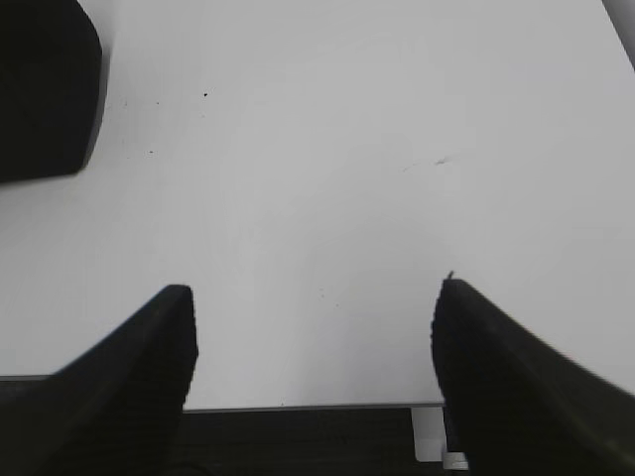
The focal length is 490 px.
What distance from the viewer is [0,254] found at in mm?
375

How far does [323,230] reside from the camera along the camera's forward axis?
1.200ft

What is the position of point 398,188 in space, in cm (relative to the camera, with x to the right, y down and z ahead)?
(6.1, -2.4, 37.9)

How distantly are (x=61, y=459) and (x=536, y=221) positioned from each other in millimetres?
352

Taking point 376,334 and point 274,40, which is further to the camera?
point 274,40

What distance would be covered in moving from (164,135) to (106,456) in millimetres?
379

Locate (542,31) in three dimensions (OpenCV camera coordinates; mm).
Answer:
(204, -173, 450)

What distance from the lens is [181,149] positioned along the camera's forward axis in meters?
0.413

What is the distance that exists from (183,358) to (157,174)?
1.043ft

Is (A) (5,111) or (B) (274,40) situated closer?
(A) (5,111)

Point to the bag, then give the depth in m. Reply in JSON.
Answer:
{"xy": [45, 89], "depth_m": 0.379}

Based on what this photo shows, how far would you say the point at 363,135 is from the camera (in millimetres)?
407

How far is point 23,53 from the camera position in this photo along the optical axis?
1.173 ft

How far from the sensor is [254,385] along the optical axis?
1.035 ft

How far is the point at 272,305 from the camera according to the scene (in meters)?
0.340

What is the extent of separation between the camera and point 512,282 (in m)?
0.335

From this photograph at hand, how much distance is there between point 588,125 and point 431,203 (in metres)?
0.148

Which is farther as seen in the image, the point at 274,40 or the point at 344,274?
the point at 274,40
